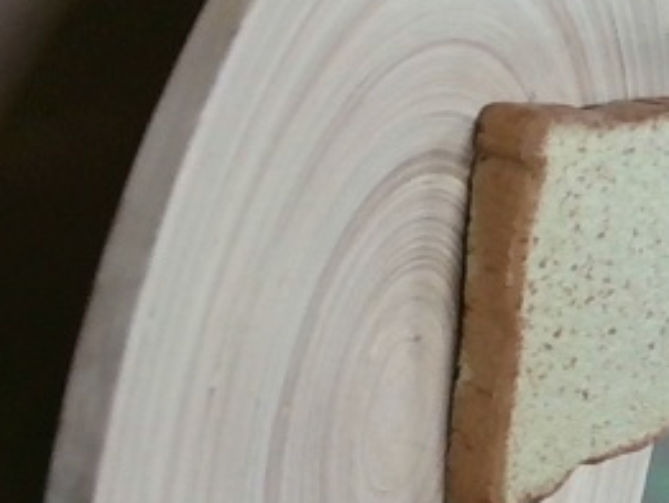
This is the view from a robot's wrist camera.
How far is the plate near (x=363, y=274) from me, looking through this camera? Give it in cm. The distance between the lens and the plate near (x=363, y=274) is 21.8 centimeters.
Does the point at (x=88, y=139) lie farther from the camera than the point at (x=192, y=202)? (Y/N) Y
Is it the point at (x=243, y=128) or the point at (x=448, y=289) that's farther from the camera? In this photo, of the point at (x=243, y=128) and the point at (x=448, y=289), the more distant one is the point at (x=448, y=289).
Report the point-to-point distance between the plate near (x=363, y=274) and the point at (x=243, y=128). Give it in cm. The real-world distance between the plate near (x=363, y=274) and the point at (x=243, y=128) is approximately 8.7 centimeters.
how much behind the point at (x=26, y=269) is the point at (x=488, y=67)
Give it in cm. In this image, the point at (x=488, y=67) is behind the point at (x=26, y=269) by roughly 9.6 centimeters.
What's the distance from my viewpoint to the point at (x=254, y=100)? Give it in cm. The point at (x=254, y=100) appears at a camera distance of 13.7 centimeters.
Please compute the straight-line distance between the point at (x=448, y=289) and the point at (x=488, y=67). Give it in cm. The point at (x=448, y=289) and the point at (x=488, y=67) sit about 5.8 centimeters from each other.
